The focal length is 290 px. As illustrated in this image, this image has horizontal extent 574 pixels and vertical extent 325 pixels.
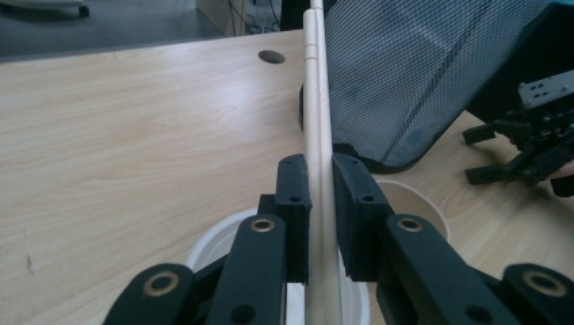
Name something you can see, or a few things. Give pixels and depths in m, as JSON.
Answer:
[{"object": "chopsticks", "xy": [314, 122], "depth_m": 0.139}, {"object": "white bowl", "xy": [210, 247], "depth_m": 0.217}]

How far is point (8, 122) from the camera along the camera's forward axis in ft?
1.017

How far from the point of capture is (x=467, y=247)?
32.2 cm

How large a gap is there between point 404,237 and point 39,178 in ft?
1.086

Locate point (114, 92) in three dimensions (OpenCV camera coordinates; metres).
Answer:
(-0.223, -0.090, 0.377)

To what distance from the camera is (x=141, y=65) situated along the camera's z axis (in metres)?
0.429

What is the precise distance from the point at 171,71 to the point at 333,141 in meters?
0.265

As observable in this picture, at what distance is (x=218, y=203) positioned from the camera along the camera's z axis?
29.5 centimetres

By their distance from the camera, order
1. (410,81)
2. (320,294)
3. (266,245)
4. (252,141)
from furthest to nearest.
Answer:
1. (252,141)
2. (410,81)
3. (320,294)
4. (266,245)

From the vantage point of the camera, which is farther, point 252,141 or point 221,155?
point 252,141

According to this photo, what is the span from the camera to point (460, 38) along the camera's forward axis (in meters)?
0.241

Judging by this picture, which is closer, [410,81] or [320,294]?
[320,294]

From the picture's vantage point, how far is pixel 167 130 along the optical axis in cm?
35.0

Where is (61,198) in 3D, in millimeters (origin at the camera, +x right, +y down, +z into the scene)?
(-205, 32, 264)

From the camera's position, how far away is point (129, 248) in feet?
0.809

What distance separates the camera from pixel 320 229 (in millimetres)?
96

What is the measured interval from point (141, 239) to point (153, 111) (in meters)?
0.177
